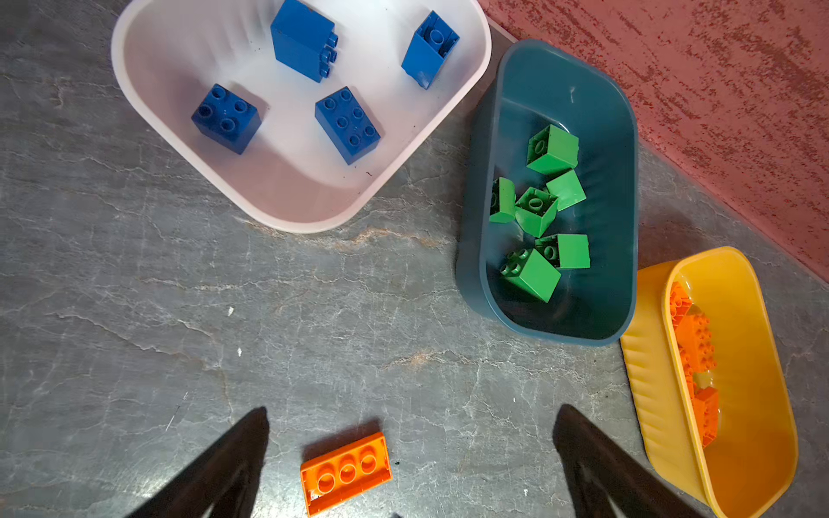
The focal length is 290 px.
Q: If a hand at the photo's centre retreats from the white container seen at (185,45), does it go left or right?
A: right
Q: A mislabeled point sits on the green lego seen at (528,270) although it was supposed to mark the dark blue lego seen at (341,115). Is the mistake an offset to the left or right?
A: right
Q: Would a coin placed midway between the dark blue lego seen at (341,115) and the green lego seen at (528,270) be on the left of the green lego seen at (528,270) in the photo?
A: yes
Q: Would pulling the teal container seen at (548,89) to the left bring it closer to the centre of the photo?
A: yes
